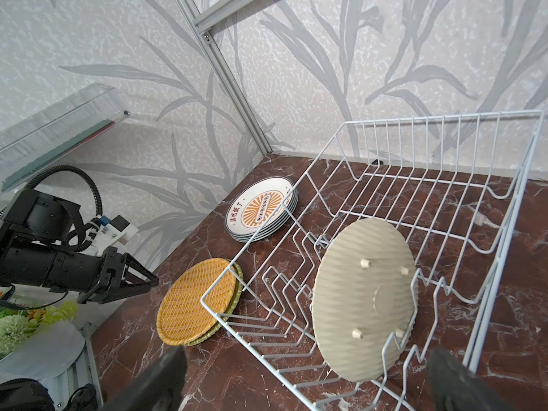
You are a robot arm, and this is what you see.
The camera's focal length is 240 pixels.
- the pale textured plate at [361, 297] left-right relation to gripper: right
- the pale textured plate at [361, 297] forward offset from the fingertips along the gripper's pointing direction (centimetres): 14.3
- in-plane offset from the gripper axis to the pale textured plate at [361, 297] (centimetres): 6.1 to the right, then 10.5 down
